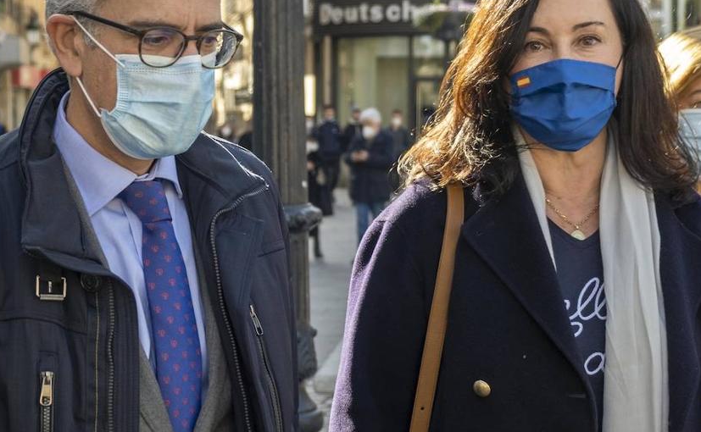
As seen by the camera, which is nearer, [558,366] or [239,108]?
[558,366]

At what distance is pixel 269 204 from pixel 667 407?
93 cm

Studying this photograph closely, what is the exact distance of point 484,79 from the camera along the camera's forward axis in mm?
2804

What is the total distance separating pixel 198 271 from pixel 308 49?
30.4 meters

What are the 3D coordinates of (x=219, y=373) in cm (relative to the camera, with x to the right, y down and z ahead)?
(-25, 30, 246)

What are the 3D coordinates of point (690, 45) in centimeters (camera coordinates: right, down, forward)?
(103, -52, 384)

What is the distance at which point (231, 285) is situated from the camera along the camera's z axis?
247 cm

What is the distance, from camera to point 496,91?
2816 mm

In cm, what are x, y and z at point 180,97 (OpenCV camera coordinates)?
(-34, -24, 253)

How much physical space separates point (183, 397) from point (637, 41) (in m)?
1.29

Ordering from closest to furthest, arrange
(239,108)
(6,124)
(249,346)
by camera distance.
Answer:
(249,346), (6,124), (239,108)

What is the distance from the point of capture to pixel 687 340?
104 inches

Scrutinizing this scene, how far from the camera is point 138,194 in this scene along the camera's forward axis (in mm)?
2507

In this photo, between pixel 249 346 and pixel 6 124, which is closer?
pixel 249 346

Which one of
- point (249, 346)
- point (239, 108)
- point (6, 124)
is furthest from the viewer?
point (239, 108)

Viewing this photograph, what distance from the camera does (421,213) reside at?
2728mm

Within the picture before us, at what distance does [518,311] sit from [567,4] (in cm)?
68

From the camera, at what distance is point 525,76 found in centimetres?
274

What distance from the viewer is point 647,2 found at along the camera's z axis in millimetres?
2872

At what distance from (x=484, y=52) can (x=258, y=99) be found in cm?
231

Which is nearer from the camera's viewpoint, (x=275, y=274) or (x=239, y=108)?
(x=275, y=274)

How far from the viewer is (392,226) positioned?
8.92ft

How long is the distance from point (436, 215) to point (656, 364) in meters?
0.55
